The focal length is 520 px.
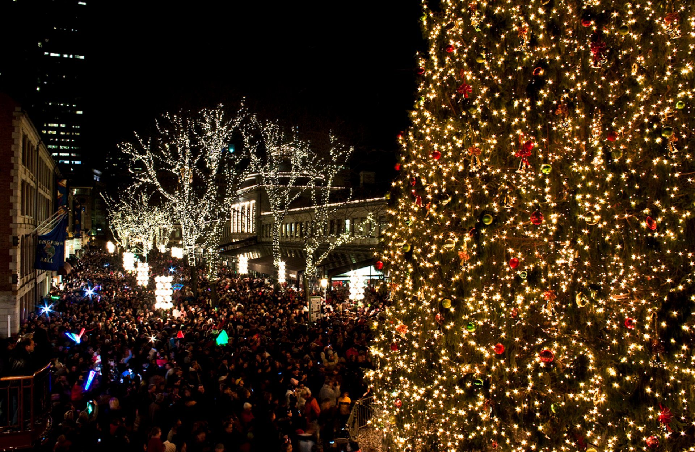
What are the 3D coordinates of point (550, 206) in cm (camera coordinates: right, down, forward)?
(227, -22, 579)

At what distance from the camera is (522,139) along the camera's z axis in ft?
19.7

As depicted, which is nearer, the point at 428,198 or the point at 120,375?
the point at 428,198

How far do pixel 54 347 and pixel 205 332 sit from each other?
4.15 metres

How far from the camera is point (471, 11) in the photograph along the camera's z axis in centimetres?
657

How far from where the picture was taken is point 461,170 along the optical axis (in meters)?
6.53

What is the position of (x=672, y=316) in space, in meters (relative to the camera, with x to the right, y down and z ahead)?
(3.09, 0.86, 4.90)

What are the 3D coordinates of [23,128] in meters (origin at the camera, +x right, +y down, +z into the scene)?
(-14.17, -4.26, 22.56)

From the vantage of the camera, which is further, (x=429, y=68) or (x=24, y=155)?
(x=24, y=155)

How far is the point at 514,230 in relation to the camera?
6.13 m

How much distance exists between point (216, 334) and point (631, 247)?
13.8 metres

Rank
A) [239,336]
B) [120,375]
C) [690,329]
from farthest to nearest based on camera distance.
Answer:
[239,336] > [120,375] > [690,329]

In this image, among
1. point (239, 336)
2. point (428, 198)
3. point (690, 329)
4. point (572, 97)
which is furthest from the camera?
point (239, 336)

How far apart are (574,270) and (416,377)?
8.64ft

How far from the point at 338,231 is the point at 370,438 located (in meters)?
25.7

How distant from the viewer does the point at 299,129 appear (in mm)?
28109

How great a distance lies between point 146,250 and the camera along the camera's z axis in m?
56.0

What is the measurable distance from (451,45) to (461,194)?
77.3 inches

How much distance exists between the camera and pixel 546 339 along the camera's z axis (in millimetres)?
5996

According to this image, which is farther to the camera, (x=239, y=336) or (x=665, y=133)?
(x=239, y=336)

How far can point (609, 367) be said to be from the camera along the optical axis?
527 centimetres

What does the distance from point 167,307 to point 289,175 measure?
976 inches

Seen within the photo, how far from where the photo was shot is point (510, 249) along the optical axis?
6.07 metres
